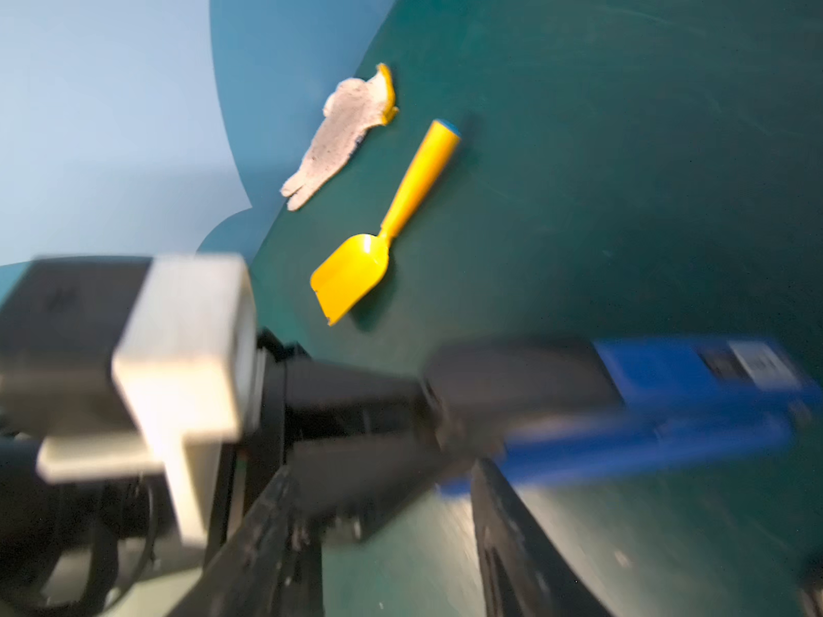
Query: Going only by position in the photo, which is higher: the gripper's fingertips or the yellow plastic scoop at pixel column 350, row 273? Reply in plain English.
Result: In the photo, the yellow plastic scoop at pixel column 350, row 273 appears higher than the gripper's fingertips.
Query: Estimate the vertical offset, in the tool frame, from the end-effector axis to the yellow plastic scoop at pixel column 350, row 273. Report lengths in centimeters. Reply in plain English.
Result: The gripper should go 5.7cm down.
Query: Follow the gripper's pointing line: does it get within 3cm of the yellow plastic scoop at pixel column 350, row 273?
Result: No
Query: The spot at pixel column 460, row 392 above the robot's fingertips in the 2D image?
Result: Yes.
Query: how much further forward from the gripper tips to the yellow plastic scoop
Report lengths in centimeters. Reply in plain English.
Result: 24.7cm or so.
